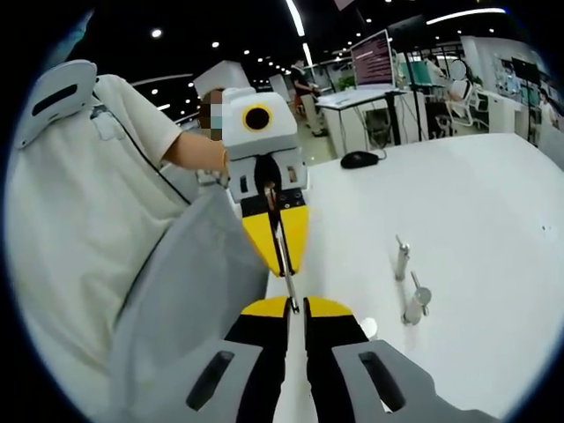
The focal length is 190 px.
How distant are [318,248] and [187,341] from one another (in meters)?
0.266

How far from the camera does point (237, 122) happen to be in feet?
0.505

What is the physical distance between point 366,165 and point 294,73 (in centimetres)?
312.7

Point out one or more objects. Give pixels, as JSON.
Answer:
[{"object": "thin silver metal cotter pin", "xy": [282, 250]}]

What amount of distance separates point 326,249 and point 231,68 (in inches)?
184.31

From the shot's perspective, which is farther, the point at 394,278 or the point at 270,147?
the point at 394,278

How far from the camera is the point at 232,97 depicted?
160mm

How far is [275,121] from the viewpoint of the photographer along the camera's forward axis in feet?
0.518

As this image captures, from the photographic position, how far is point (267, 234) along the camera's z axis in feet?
0.417

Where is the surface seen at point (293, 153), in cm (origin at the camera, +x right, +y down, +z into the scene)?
(0.2, -6.2, 18.3)

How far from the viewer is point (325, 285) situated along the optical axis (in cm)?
25.4

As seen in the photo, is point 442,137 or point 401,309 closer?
point 401,309

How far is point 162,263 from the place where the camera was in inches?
8.44

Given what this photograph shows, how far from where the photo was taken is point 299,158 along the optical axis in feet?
0.587

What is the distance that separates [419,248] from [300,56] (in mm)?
5832

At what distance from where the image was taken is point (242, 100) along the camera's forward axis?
14.5 centimetres

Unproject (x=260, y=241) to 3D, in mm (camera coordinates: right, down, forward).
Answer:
(-21, 18, 125)

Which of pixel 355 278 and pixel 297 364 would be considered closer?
pixel 297 364
